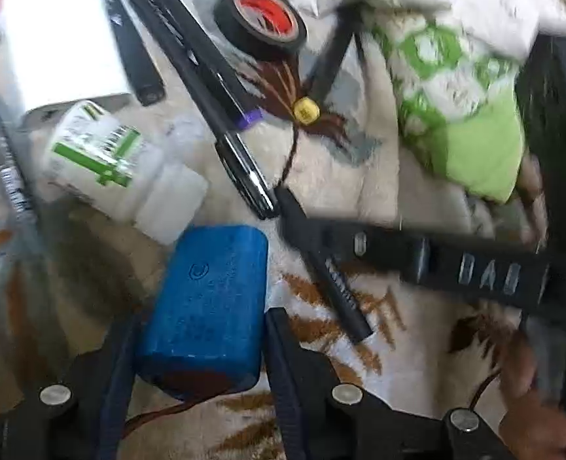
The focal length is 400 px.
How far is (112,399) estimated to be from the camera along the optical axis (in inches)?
2.97

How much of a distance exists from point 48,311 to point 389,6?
11.19 inches

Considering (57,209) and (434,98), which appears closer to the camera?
(57,209)

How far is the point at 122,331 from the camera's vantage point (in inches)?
3.93

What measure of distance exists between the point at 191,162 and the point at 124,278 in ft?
0.202

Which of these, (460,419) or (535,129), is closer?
(460,419)

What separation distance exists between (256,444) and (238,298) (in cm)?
6.8

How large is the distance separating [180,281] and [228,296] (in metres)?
0.016

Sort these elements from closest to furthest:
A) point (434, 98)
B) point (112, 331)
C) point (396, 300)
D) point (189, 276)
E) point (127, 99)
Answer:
point (112, 331)
point (189, 276)
point (127, 99)
point (396, 300)
point (434, 98)

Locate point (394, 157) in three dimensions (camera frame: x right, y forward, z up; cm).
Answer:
(7.0, 24.0, 4.4)

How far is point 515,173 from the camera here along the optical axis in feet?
1.034

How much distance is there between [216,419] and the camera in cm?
14.5

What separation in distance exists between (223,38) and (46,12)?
11.6 cm

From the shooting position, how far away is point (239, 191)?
7.30 inches

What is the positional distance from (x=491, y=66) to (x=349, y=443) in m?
0.293

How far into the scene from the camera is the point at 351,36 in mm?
282

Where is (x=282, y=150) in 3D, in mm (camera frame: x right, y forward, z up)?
(0, 212, 42)

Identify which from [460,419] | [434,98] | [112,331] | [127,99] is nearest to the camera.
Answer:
[460,419]

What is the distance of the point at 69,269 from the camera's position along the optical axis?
0.130 metres

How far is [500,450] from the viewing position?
64 mm

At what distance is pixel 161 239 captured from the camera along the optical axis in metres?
0.138

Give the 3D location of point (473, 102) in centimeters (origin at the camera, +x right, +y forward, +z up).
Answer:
(14.8, 26.7, 9.1)

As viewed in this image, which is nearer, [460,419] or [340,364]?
[460,419]
